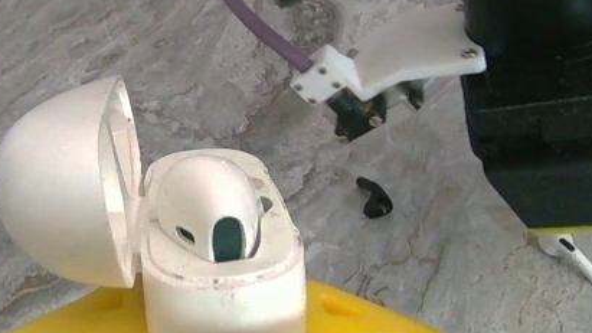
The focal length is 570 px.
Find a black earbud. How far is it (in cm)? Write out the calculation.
Location: (372, 198)
Edge pixels: (371, 180), (380, 216)
Apparent size = √((380 − 371)² + (216 − 180)²) = 37 px
True size ≈ 2.2 cm
Depth = focal length × true size / apparent size = 570 × 2.2 / 37 = 33.9 cm
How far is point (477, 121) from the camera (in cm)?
20.5
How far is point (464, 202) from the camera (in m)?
0.316
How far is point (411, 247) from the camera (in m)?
0.300
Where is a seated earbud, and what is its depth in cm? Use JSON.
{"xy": [216, 219], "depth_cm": 6.6}
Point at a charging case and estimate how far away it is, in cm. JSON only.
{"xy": [216, 313], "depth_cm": 6.0}
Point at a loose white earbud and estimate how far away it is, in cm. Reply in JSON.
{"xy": [572, 255], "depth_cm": 27.4}
